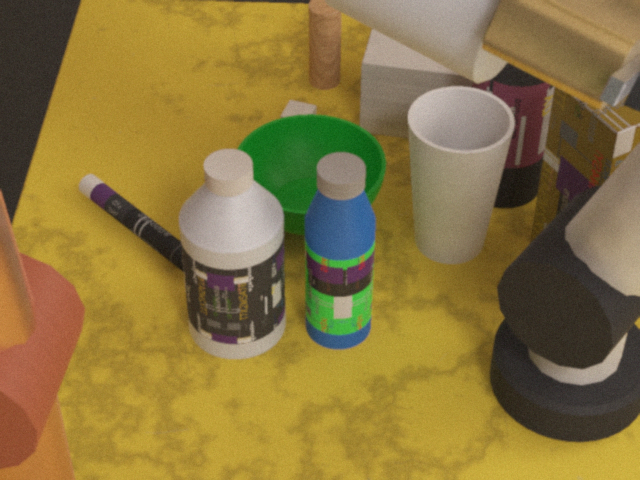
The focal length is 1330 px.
### How far off is the spot at pixel (579, 385) from the marker at (133, 219)? Reply in plain English.
Somewhere around 34.6 cm.

### How far off is the spot at pixel (23, 368) from the bottle at (233, 260)? Reply in plain English.
Somewhere around 24.3 cm.

### How far off is the spot at pixel (117, 269) from the spot at pixel (266, 378)? Reply in plain English.
Somewhere around 15.0 cm.

### How far off is the spot at pixel (31, 289) from the cup at (456, 176)? Reply in plain English.
Somewhere around 35.3 cm.

### How far off is the spot at pixel (240, 49) from the spot at pixel (3, 218)? Reply in plain English.
Somewhere around 59.9 cm.

### The bottle at (233, 260): more than 40 cm from the lens or not?
yes

### So how far away from us is the marker at (133, 219) in this picture? Reply in plain English.
I'd say 97.1 cm.

